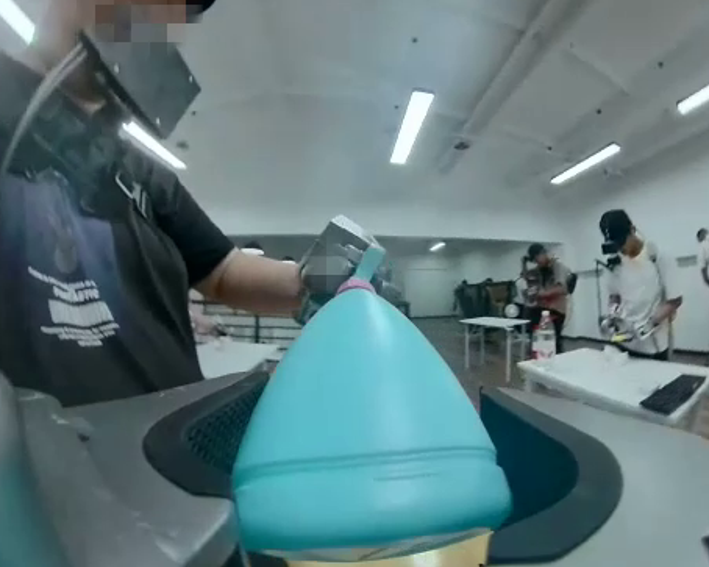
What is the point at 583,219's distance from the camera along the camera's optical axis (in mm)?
3792

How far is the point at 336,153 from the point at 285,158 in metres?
1.068

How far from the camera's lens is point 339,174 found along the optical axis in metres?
4.444

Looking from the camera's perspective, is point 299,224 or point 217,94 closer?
point 217,94

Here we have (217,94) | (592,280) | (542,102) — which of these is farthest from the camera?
(592,280)

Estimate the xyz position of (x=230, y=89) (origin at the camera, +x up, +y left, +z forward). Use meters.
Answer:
(2.899, 1.971, 2.745)

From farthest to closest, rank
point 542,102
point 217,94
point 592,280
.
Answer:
point 592,280, point 217,94, point 542,102

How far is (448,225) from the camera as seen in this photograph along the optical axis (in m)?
4.518

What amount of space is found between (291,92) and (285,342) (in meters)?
4.580

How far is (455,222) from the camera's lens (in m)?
4.508

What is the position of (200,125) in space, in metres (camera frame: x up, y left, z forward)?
(2.750, 2.825, 3.338)

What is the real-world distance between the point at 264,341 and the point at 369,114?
476.2 cm

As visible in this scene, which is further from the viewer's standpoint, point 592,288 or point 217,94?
point 592,288

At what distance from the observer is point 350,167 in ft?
14.547

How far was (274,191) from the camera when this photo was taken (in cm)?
445.7

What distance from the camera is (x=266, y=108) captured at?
3.200 m

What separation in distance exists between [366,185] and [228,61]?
315.6 cm

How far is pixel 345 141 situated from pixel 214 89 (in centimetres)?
242.7

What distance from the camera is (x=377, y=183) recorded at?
447.3 centimetres

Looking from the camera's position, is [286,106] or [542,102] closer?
[542,102]

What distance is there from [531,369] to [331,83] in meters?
3.925

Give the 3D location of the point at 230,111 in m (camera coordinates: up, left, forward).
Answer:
(2.836, 2.158, 3.185)

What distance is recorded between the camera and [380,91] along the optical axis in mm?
2728
